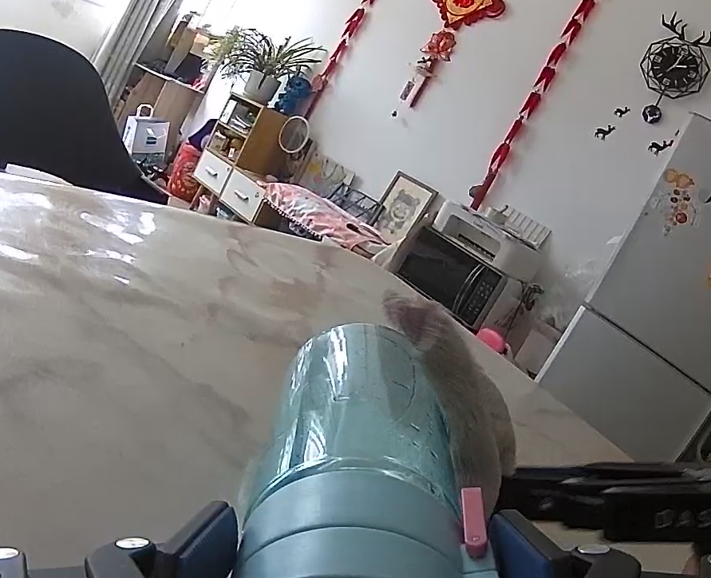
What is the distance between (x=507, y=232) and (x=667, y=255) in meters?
0.788

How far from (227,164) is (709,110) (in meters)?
2.529

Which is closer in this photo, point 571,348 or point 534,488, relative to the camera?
point 534,488

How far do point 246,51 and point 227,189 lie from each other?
93.6 cm

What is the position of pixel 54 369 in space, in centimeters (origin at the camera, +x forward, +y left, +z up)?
(23.6, 13.2, -3.1)

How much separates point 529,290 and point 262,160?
1.764 metres

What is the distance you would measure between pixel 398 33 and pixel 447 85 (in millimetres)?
510

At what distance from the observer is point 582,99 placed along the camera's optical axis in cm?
239.8

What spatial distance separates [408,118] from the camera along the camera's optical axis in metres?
2.954

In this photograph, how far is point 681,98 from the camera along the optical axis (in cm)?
212.3

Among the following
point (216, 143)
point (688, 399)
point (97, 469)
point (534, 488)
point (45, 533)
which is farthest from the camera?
point (216, 143)

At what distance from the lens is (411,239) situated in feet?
8.141

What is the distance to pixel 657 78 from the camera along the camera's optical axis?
219.3 centimetres

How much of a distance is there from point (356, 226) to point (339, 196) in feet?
1.184

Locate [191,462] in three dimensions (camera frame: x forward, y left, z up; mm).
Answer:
(232, 68, -70)

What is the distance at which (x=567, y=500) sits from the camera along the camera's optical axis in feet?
0.747

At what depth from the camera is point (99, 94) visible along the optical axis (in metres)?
1.101

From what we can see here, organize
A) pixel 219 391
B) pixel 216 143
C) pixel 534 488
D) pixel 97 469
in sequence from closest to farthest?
pixel 97 469
pixel 534 488
pixel 219 391
pixel 216 143

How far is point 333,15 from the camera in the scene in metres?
3.390

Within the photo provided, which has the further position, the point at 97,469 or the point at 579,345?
the point at 579,345

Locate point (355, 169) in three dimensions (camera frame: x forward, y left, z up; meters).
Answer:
(3.122, 0.002, 0.634)

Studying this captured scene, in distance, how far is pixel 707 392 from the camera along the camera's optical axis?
60.45 inches

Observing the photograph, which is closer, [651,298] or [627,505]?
[627,505]
